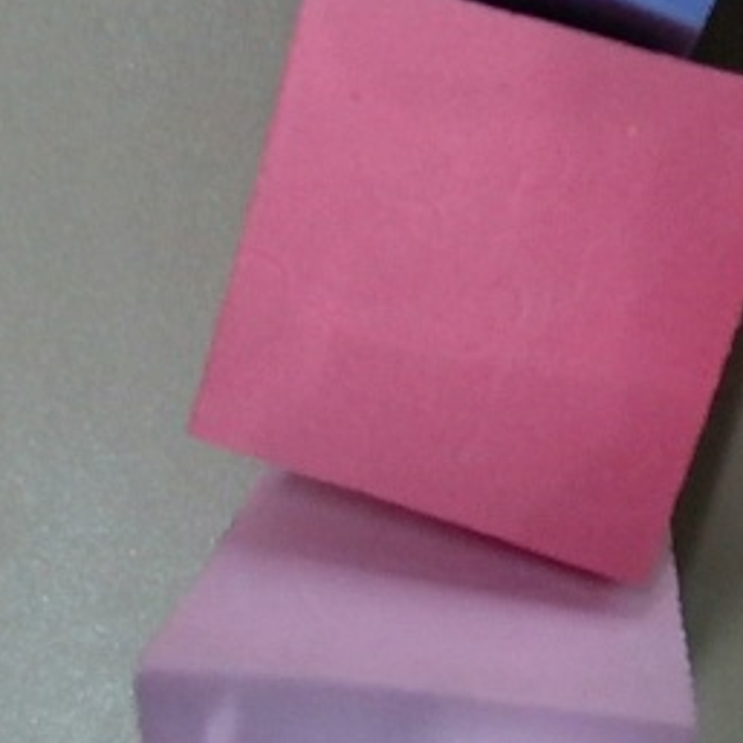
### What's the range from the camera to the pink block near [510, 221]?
13.1 centimetres

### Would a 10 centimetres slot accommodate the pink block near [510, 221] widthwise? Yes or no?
yes

